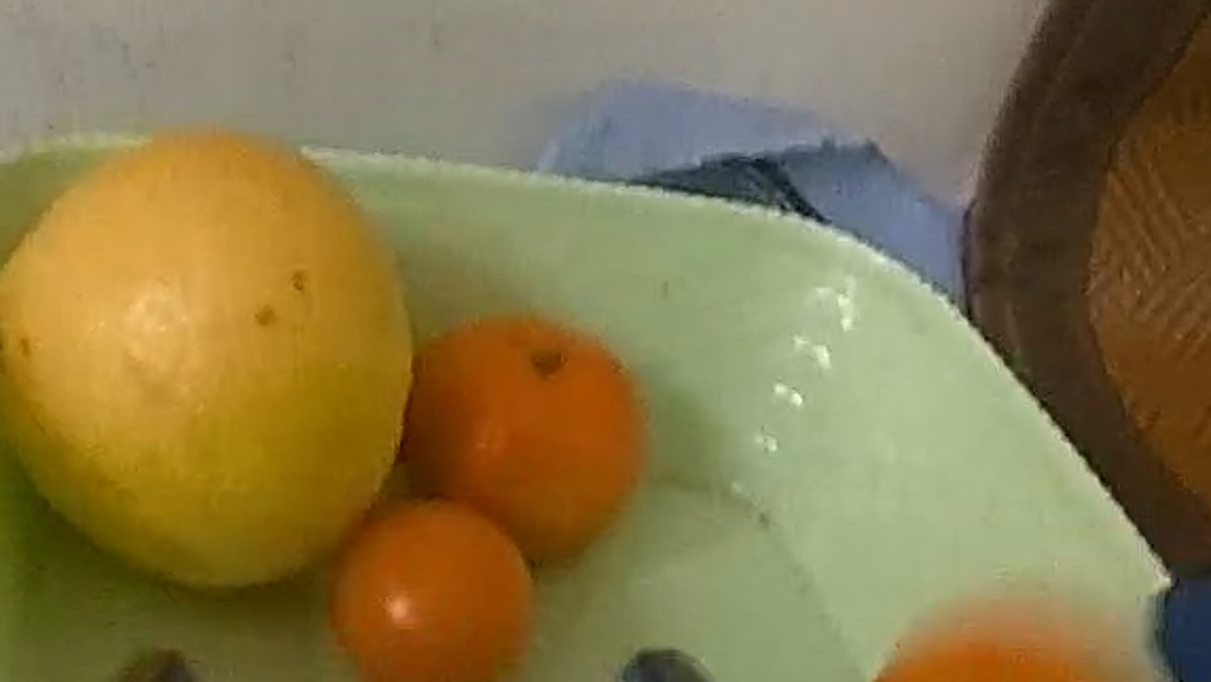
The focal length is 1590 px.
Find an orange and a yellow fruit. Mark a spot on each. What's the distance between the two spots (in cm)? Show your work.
Orange: at (432, 591), depth ≈ 22.0 cm
Yellow fruit: at (197, 352), depth ≈ 20.4 cm
Gap across the image ≈ 4.6 cm
Depth gap = 22.0 - 20.4 = 1.6 cm
Straight-line distance = √(gap across the image² + depth gap²) = √(4.6² + 1.6²) = 4.9 cm
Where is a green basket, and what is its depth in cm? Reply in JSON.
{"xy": [856, 469], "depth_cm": 27.3}
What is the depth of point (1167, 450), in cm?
33.1
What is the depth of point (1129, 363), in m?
0.350
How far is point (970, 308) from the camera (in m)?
0.345
